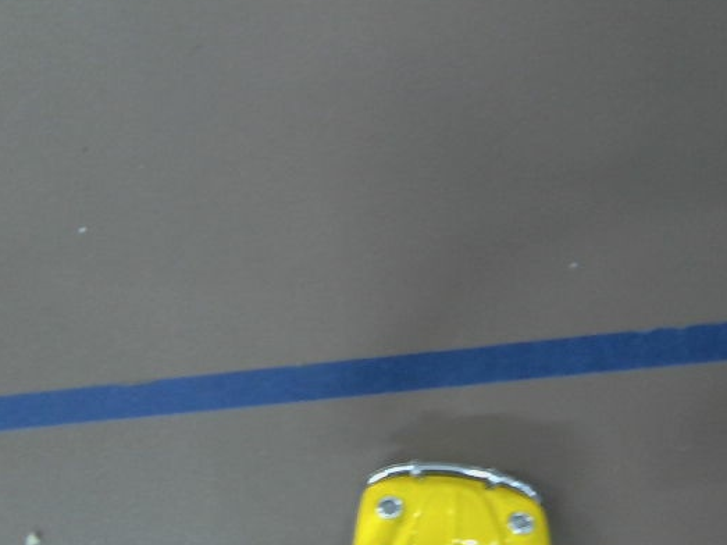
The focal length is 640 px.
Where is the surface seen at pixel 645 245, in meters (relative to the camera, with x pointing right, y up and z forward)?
(0.070, 0.007, 0.160)

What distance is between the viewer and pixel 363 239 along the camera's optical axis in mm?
166

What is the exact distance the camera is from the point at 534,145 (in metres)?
0.160

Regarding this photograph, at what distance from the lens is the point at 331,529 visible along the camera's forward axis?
0.583ft

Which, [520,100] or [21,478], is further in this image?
[21,478]

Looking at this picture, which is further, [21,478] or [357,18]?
[21,478]

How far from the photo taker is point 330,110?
163 millimetres

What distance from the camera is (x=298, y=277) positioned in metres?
0.169

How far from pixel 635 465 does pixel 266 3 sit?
151mm

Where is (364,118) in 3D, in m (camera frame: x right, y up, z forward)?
(0.000, 0.038, 0.162)

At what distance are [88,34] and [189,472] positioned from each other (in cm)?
11.8

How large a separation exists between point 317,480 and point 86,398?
0.222ft

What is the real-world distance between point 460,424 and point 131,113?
118 mm

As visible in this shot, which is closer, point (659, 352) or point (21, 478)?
point (659, 352)

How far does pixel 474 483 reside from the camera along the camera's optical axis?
16.0 centimetres

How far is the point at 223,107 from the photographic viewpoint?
16.5cm

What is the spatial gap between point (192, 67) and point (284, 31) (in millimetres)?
25

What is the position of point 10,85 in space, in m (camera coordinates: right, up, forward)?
(-0.091, 0.048, 0.169)

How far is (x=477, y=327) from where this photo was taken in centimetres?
16.7

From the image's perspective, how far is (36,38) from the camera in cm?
16.7

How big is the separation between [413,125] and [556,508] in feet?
0.354
